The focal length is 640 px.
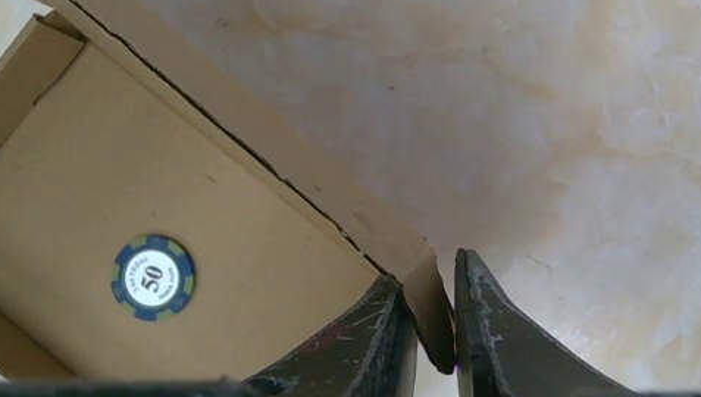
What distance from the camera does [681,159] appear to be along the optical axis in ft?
0.883

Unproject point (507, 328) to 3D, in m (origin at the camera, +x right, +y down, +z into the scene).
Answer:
(0.024, 0.020, 0.096)

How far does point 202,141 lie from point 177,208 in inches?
1.31

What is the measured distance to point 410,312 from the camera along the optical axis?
124 millimetres

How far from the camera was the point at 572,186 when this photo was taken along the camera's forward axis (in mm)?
279

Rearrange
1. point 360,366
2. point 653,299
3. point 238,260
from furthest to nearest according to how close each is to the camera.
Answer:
1. point 238,260
2. point 653,299
3. point 360,366

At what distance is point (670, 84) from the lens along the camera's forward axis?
270 millimetres

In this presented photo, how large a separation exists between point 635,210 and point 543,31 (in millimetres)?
93

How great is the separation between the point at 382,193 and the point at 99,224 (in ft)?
0.438

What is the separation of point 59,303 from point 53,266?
1.7 centimetres

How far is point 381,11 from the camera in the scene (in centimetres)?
29.6

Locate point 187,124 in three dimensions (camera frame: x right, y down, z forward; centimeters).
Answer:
(-7.4, -3.5, 30.7)

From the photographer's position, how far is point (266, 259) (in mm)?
304

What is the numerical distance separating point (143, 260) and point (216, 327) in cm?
4.6

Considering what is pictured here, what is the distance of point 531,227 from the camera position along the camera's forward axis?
28.4 cm

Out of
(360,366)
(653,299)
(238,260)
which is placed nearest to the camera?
(360,366)

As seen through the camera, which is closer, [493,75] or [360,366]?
[360,366]

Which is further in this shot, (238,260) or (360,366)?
(238,260)

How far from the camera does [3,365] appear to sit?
12.02 inches

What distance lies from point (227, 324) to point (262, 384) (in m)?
0.235

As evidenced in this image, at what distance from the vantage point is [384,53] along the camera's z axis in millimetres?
296

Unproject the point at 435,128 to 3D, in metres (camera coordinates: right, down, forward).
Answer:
(0.040, -0.032, 0.292)
